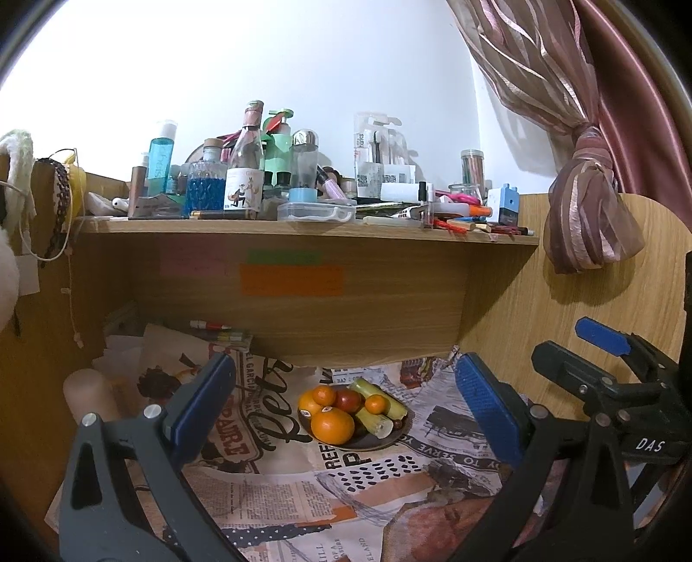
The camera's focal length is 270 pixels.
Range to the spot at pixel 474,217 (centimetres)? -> 39.1 centimeters from the camera.
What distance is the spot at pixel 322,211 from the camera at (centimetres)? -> 29.1 centimeters or so.
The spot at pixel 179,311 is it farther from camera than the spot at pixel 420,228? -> yes
